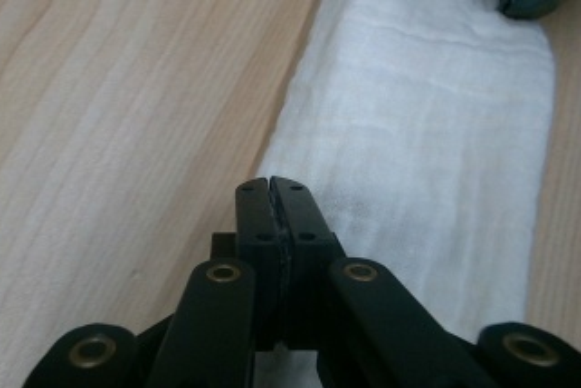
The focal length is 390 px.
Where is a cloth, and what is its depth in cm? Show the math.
Position in the image: (409, 136)
Opposite edges: (272, 141), (539, 179)
Apparent span = √((539 - 272)² + (179 - 141)²) = 270 px
Physical span ≈ 8.6 cm
Depth = focal length × physical span / apparent span = 390 × 8.6 / 270 = 12.4 cm
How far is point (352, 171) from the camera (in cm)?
12.1
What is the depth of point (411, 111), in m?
0.128
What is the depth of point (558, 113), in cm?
13.1
